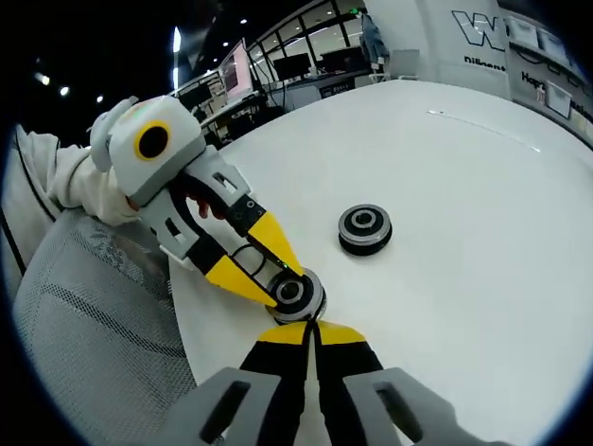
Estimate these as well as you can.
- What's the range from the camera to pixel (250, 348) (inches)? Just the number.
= 4.8
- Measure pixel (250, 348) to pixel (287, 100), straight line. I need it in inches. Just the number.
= 101.1
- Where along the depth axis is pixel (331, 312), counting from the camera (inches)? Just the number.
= 4.9
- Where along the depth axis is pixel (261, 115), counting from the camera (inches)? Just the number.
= 97.6
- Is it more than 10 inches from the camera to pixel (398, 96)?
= yes
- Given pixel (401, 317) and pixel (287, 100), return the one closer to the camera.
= pixel (401, 317)
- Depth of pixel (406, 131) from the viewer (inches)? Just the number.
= 11.0
